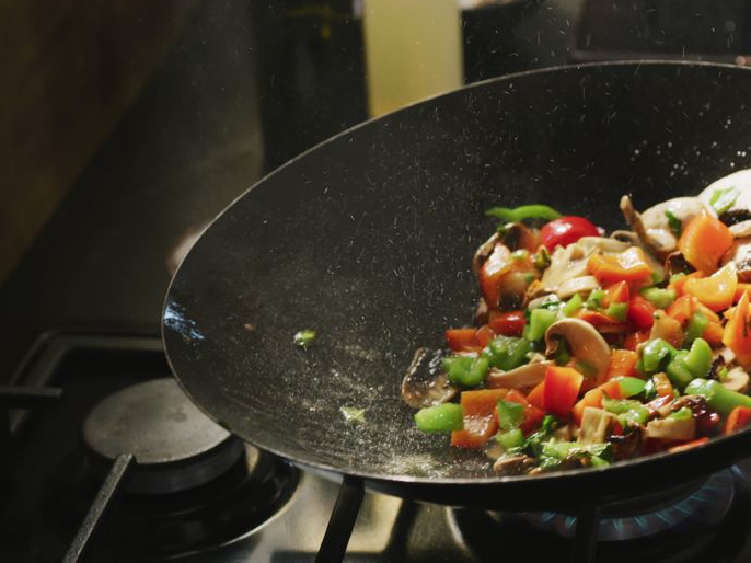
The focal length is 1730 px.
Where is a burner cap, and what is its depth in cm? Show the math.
Location: (160, 438)
Edge pixels: (89, 413), (233, 463)
Apparent size = √((233 − 89)² + (463 − 413)²) = 152 px
Actual size ≈ 6.2 cm
Distance from the camera = focal length × actual size / apparent size = 1730 × 6.2 / 152 = 70.6 cm
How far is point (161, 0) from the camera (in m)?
0.812
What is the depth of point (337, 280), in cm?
73.4
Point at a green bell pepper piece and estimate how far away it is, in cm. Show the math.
Location: (524, 213)
Edge pixels: (486, 213), (559, 213)
Apparent size = 559 − 486 = 73 px
Actual size ≈ 3.3 cm
Distance from the camera = focal length × actual size / apparent size = 1730 × 3.3 / 73 = 78.2 cm
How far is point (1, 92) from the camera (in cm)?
75.6
